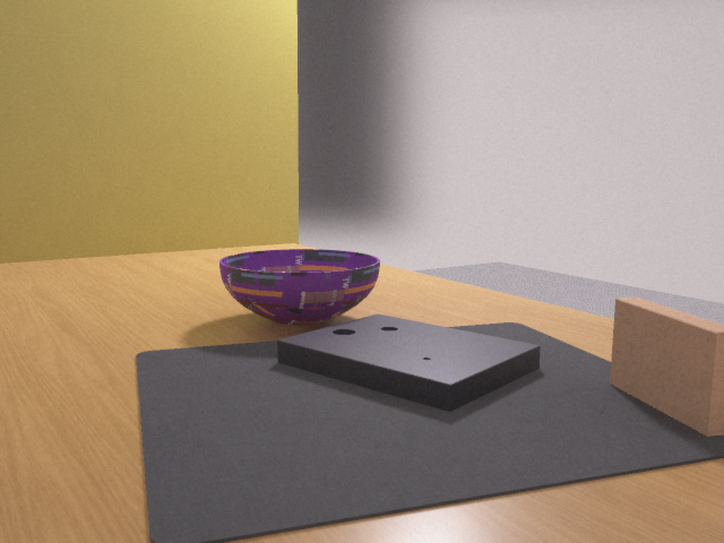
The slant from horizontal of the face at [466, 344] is 0°.
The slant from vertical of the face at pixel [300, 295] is 23°.
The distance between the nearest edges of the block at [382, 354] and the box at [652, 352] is 62 millimeters.
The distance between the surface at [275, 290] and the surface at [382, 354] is 165 millimeters.
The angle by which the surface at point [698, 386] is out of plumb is 0°.
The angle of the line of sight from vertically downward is 80°.
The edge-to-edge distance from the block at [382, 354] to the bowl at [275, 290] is 29 millimeters.
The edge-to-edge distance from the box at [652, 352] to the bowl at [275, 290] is 258 millimeters.
